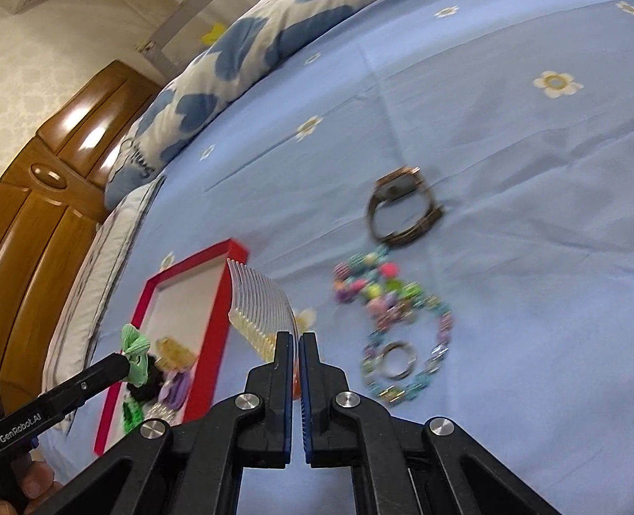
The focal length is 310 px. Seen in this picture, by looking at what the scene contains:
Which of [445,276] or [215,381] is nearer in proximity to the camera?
[445,276]

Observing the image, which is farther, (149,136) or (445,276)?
(149,136)

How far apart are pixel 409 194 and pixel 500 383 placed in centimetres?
16.3

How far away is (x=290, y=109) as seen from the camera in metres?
0.48

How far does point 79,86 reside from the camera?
1030 millimetres

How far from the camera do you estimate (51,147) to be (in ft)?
2.79

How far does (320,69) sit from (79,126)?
1187 millimetres

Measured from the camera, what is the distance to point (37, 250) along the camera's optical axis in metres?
0.74

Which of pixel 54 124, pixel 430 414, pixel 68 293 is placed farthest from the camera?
pixel 54 124

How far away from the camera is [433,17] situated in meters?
0.38

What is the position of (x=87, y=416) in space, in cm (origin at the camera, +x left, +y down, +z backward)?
(41.0, 29.2, -38.0)

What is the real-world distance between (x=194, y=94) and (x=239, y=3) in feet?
2.81

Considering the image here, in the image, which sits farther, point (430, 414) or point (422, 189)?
point (422, 189)

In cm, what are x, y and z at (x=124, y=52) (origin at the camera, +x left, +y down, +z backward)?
(113.9, -127.3, -127.0)

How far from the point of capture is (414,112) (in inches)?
11.15

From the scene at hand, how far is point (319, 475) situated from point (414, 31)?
0.58 meters

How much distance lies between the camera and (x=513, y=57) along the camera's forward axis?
0.755 feet

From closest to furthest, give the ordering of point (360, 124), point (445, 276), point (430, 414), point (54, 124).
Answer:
point (430, 414), point (445, 276), point (360, 124), point (54, 124)

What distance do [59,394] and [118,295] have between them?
0.53 metres

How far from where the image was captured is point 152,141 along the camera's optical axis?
81.9 centimetres

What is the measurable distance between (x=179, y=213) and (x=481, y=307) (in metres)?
0.55

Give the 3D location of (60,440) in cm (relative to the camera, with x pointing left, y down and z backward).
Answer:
(56.5, 41.5, -40.5)

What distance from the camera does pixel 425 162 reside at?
0.796 ft
